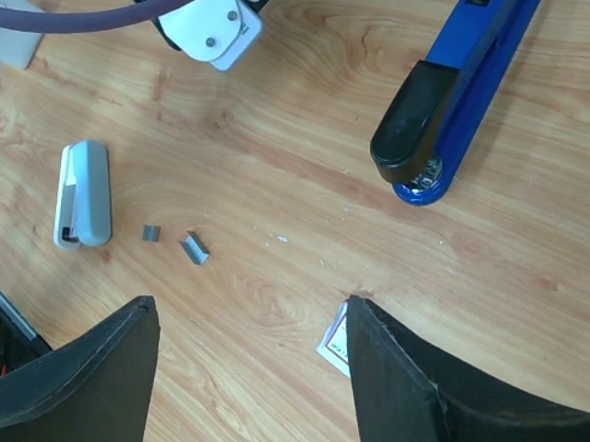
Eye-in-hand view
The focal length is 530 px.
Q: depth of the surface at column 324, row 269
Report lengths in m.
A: about 0.367 m
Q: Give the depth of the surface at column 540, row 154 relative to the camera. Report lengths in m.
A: about 0.311 m
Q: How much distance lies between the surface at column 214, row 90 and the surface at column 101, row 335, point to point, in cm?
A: about 37.3 cm
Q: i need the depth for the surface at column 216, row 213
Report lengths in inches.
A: about 16.8 in
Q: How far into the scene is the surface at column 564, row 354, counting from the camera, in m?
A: about 0.285 m
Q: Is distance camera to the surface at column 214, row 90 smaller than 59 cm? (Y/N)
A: Y
